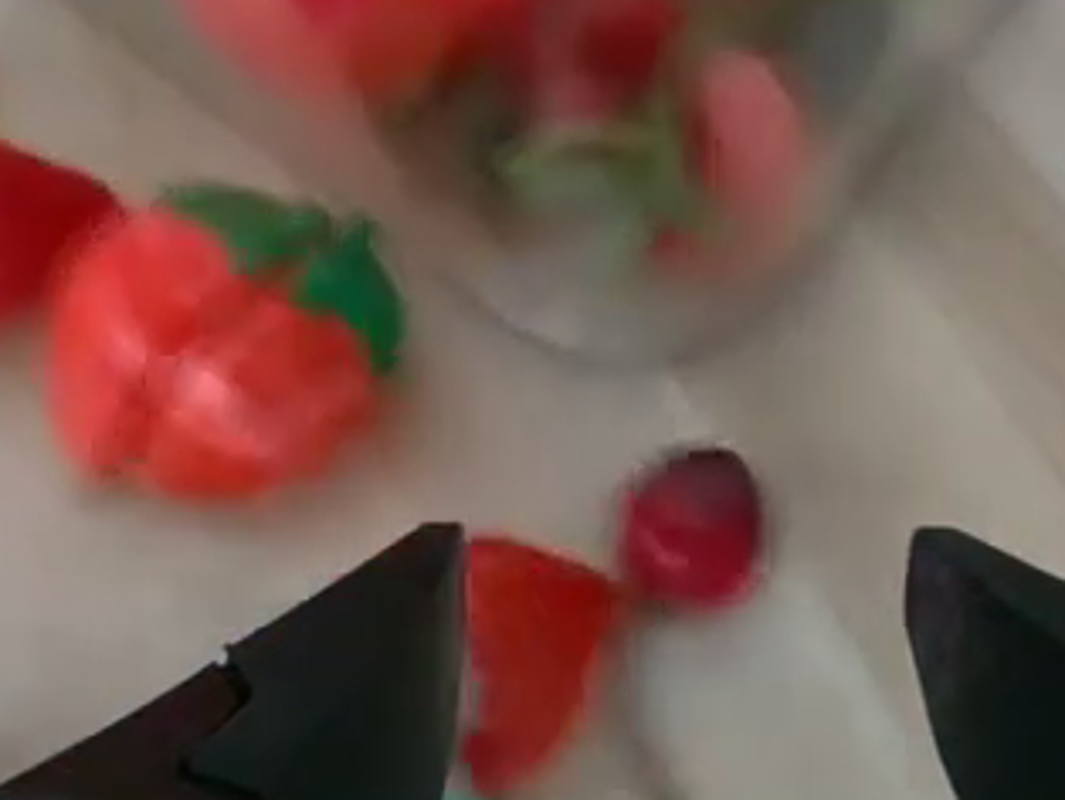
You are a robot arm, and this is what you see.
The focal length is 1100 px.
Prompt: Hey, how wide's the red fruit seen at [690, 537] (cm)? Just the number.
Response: 1.9

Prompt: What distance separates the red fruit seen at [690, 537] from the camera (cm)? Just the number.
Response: 14.7

